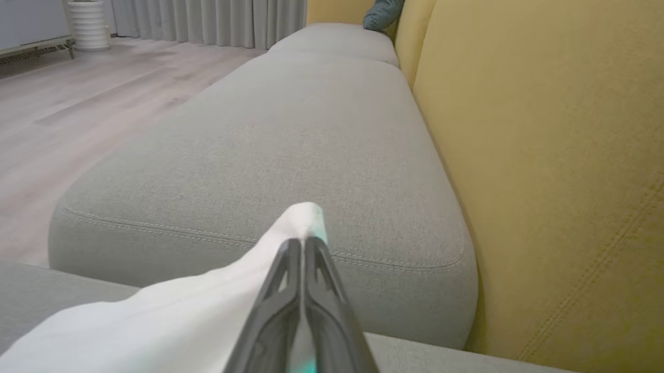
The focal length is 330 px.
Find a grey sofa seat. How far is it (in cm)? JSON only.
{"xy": [303, 131], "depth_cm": 55.7}
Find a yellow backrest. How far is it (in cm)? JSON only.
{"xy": [573, 82], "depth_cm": 30.6}
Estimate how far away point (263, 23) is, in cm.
316.9
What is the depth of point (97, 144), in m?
1.33
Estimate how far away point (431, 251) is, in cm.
37.9
